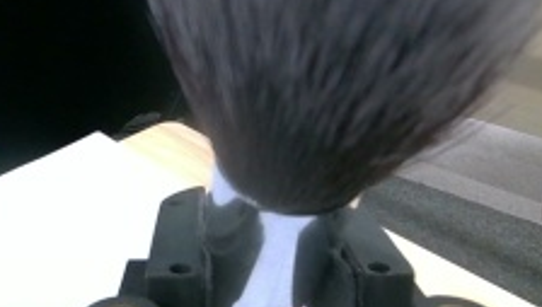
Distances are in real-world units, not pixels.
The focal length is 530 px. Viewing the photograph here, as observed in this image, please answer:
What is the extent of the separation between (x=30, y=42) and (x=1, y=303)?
70.2 cm

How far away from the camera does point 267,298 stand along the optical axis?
88mm

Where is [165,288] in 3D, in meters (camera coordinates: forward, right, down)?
(0.073, -0.015, 0.019)

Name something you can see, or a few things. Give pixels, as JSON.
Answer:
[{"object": "makeup brush", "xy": [339, 44]}]

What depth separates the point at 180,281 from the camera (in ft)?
0.241

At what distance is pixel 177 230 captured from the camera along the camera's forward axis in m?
0.088

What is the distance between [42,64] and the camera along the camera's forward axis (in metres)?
0.978

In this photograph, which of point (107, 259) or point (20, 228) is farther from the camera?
point (20, 228)

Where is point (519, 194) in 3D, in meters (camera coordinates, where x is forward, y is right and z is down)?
(1.538, 0.681, 0.118)

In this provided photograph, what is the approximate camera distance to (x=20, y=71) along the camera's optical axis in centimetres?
95.4

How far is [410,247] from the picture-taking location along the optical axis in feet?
1.492

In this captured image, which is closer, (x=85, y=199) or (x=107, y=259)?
(x=107, y=259)

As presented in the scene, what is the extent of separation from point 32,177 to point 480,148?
1.404 m

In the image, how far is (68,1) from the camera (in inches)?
39.01

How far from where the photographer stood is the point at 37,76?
977mm

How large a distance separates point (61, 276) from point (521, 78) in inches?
49.03
